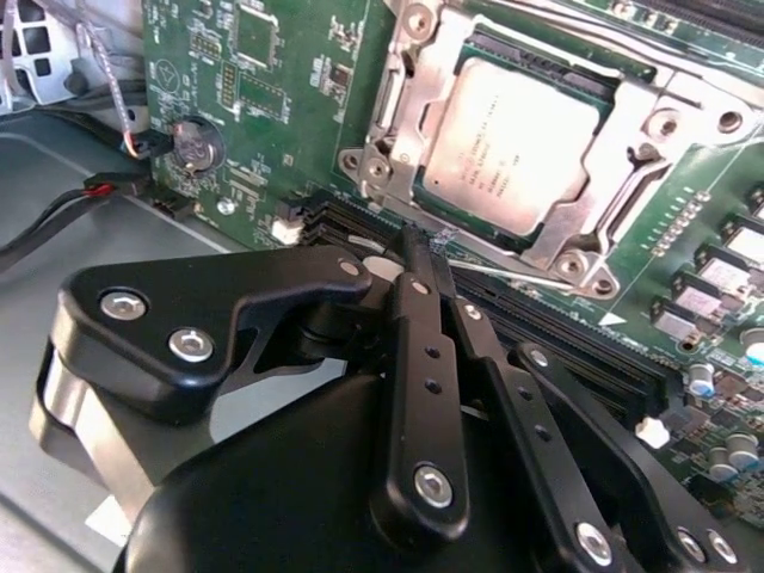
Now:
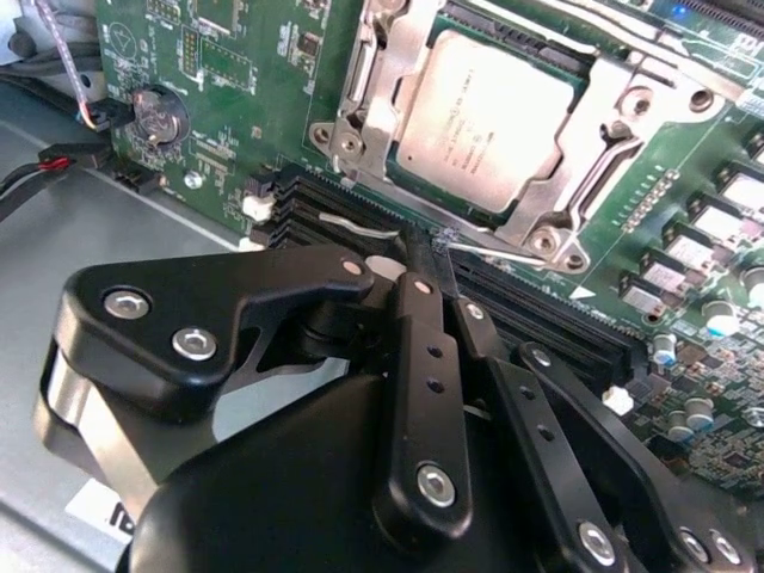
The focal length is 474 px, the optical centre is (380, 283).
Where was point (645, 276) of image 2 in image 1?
[677, 301]
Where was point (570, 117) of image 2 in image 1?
[595, 140]
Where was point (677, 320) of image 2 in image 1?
[714, 349]
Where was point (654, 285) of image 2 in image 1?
[688, 311]
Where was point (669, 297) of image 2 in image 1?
[704, 324]
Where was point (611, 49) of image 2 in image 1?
[636, 73]
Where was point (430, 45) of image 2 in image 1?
[456, 73]
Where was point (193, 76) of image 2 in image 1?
[230, 108]
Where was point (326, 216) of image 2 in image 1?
[353, 239]
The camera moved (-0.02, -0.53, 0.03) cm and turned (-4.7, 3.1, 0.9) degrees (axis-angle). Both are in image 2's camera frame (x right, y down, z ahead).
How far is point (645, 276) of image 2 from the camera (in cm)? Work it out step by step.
In image 1: (677, 301)
Lens distortion: small
Without the rotation = (677, 301) rotated by (4.7, -3.1, -0.9) degrees = (643, 258)
Disparity in y = 258 - 276 = -18 px
Pixels from centre = 258 - 283 = -25 px
Depth = (focal length * move down - pixels from centre * move ahead) / disparity = (474 * (-0.53) - (-25) * 0.03) / (-18) = (-251.22 - (-0.75)) / (-18) = -250.47 / (-18) = 13.9 cm
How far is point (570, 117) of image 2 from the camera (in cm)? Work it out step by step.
In image 1: (595, 140)
Lens distortion: small
Without the rotation = (595, 140) rotated by (4.7, -3.1, -0.9) degrees = (568, 97)
Disparity in y = 97 - 117 = -20 px
Pixels from centre = 97 - 283 = -186 px
Depth = (focal length * move down - pixels from centre * move ahead) / disparity = (474 * (-0.53) - (-186) * 0.03) / (-20) = (-251.22 - (-5.58)) / (-20) = -245.64 / (-20) = 12.3 cm
